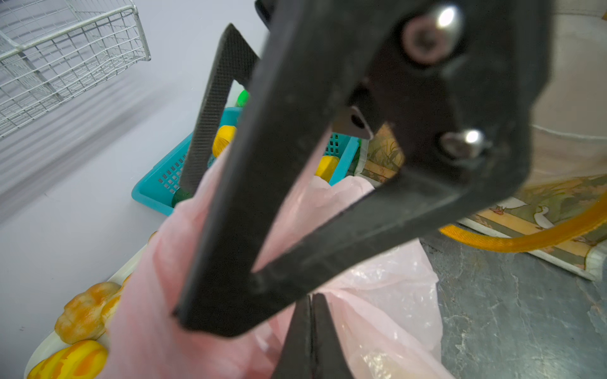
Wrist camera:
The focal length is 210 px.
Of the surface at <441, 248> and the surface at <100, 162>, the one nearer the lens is the surface at <441, 248>.
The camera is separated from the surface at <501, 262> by 10.8 inches.
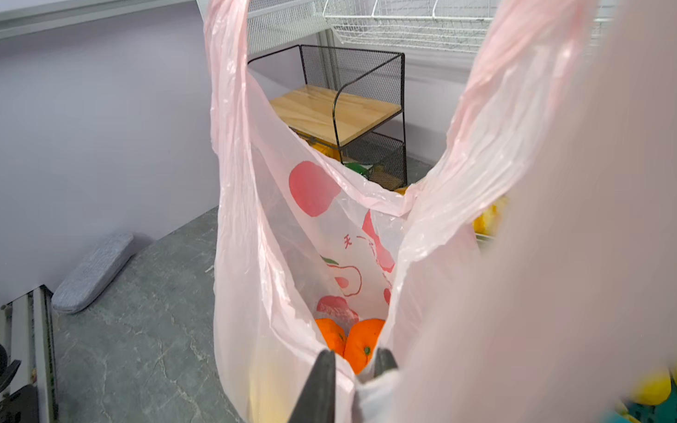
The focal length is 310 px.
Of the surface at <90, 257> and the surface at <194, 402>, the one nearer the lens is the surface at <194, 402>.
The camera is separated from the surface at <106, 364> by 18.6 inches.
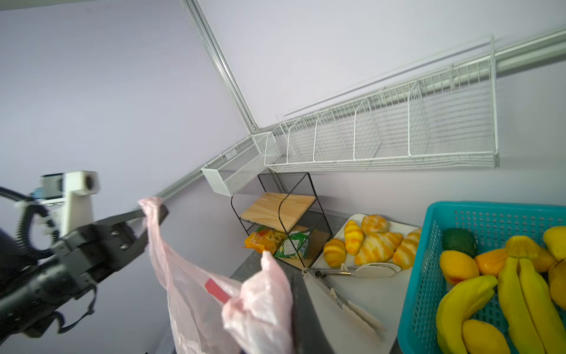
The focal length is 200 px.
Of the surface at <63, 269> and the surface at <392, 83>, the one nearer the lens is the surface at <63, 269>.
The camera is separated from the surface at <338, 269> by 22.0 inches.
